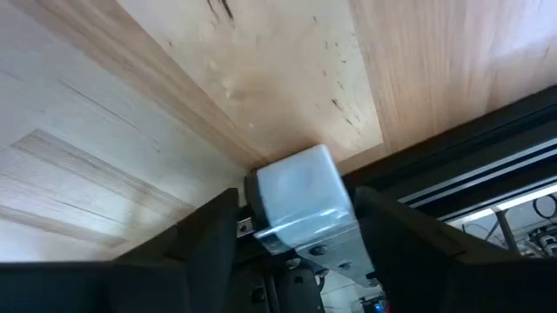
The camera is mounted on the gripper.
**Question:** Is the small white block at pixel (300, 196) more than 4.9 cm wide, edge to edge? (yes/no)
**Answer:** no

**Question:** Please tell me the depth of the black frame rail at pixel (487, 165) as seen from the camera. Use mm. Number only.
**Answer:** 113

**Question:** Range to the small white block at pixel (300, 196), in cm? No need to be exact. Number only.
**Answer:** 9

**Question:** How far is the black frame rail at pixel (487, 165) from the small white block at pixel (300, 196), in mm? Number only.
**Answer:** 80

